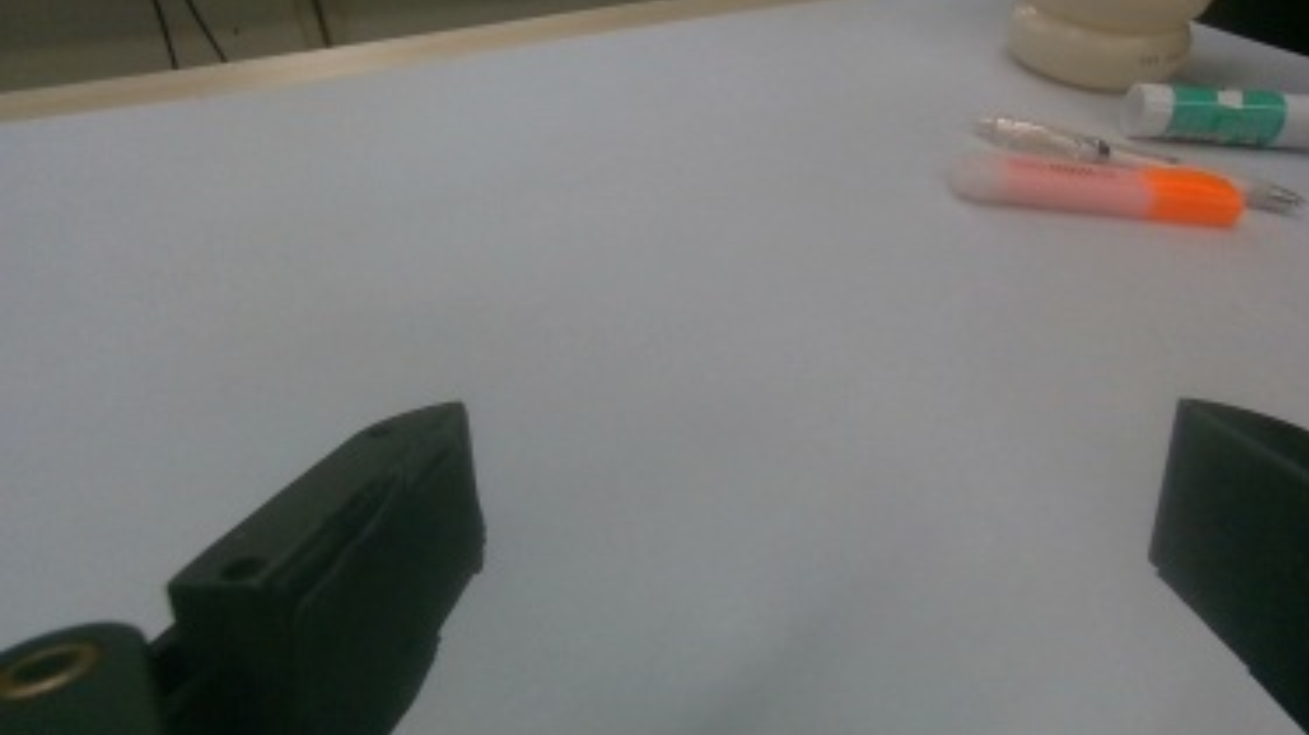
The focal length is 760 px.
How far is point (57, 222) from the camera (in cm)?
26.1
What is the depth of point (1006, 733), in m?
0.16
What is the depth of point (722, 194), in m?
0.31
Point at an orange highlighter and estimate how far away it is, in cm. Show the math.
Location: (1160, 194)
Edge pixels: (950, 174), (1242, 201)
Span in pixels = √((1242 - 950)² + (201 - 174)²) = 293 px
Physical span ≈ 12.2 cm
Distance = focal length · physical span / span in pixels = 760 · 12.2 / 293 = 31.6 cm
